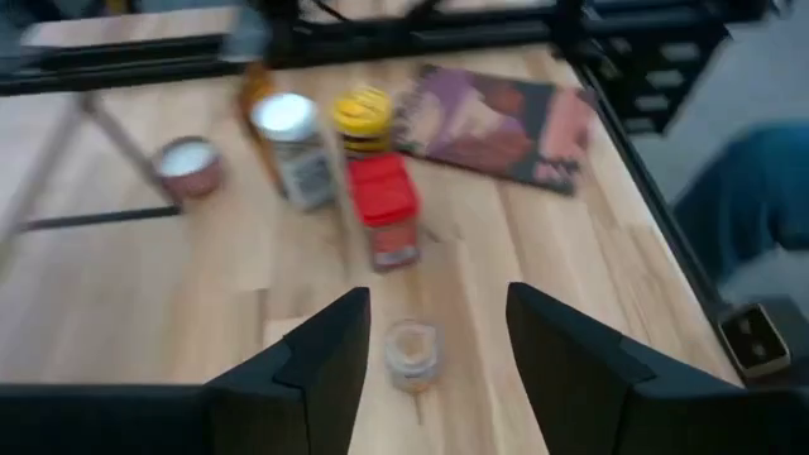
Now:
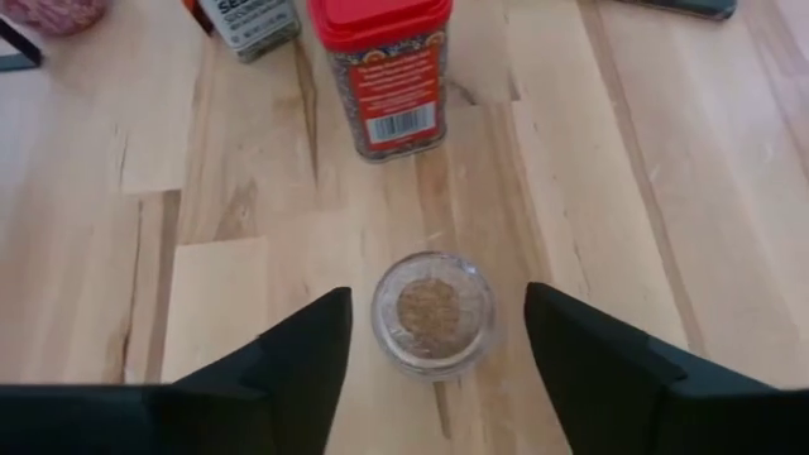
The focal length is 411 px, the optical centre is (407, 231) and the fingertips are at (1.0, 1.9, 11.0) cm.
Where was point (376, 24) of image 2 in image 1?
[385, 216]
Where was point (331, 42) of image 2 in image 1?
[365, 224]
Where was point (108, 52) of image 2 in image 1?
[220, 207]
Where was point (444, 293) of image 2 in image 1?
[419, 337]
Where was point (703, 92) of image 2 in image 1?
[561, 239]
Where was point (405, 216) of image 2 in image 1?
[397, 304]
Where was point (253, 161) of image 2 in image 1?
[310, 273]
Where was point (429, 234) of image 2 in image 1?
[410, 313]
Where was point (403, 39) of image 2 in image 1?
[397, 221]
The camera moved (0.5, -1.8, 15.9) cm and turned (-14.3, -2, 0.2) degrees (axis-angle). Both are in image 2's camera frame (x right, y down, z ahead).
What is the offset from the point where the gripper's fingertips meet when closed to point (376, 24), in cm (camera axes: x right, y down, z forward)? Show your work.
Match in image 1: (385, 216)
Lens distortion: small
With the camera's turn undone = (385, 216) rotated by (14.3, 2, -0.2) degrees = (399, 110)
Parallax in y = 110 − 24 = 86 px
Pixels from centre = 110 − 231 = -121 px
Depth = (focal length × move down − pixels from centre × move ahead) / parallax = (411 × (-1.8) − (-121) × 15.9) / 86 = (-739.8 − (-1923.9)) / 86 = 1184.1 / 86 = 13.8 cm
Right of the camera = (x − centre x) × depth / focal length = (376 − 407) × 13.8 / 411 = -1.0 cm
Down from the camera = (y − centre y) × depth / focal length = (24 − 231) × 13.8 / 411 = -7.0 cm
Offset = (right, down, depth) − fingertips = (-1.0, -7.0, 13.8) − (1.0, 1.9, 11.0) = (-2.0, -8.9, 2.8) cm
Between the fingers? no
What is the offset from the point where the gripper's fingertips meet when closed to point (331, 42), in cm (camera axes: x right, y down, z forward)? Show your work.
Match in image 1: (365, 224)
Lens distortion: small
With the camera's turn undone = (365, 224) rotated by (14.3, 2, -0.2) degrees = (378, 119)
Parallax in y = 119 − 42 = 77 px
Pixels from centre = 119 − 231 = -112 px
Depth = (focal length × move down − pixels from centre × move ahead) / parallax = (411 × (-1.8) − (-112) × 15.9) / 77 = (-739.8 − (-1780.8)) / 77 = 1041 / 77 = 13.5 cm
Right of the camera = (x − centre x) × depth / focal length = (331 − 407) × 13.5 / 411 = -2.5 cm
Down from the camera = (y − centre y) × depth / focal length = (42 − 231) × 13.5 / 411 = -6.2 cm
Offset = (right, down, depth) − fingertips = (-2.5, -6.2, 13.5) − (1.0, 1.9, 11.0) = (-3.5, -8.1, 2.5) cm
Between the fingers? no
